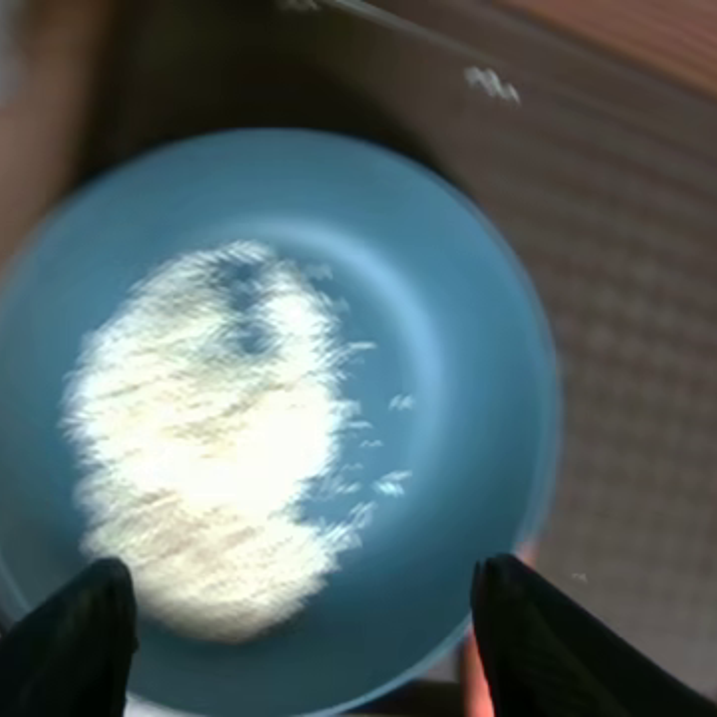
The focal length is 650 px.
<question>Wrist camera view: which way, up or down, to aim the gripper at the light-blue bowl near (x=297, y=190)?</question>
<answer>up</answer>
<question>What distance along the pointing axis separates the jaws from the light-blue bowl? Report lengths in centimeters. No need to be exact. Just the number.</question>
<answer>17</answer>
